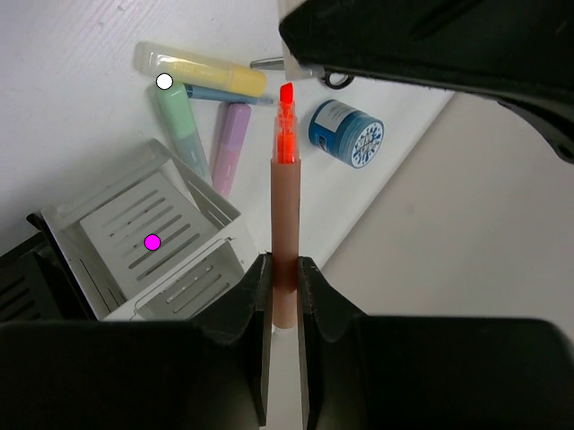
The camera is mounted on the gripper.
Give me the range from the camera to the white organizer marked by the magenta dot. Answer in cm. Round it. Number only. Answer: 25
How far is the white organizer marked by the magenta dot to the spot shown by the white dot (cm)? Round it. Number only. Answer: 13
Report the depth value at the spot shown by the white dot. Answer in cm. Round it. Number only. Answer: 29
